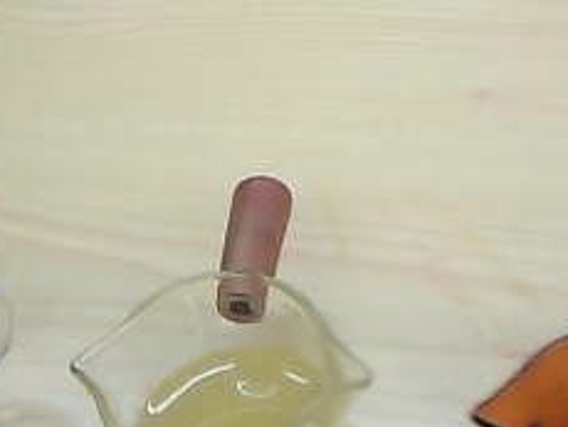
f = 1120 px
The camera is 27.6 cm above the table.
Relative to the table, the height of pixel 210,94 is 0.0 cm.
